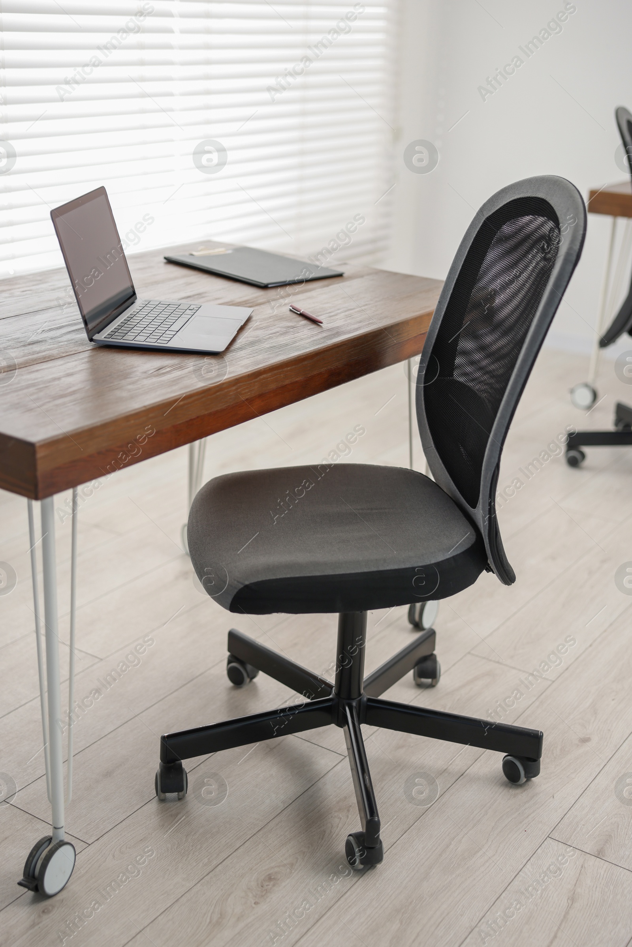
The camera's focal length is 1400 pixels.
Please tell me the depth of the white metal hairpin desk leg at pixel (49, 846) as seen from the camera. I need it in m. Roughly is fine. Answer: 2.2
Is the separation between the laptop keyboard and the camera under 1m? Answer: no
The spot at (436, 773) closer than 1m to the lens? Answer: no
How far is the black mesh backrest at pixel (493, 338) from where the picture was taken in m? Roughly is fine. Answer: 2.3
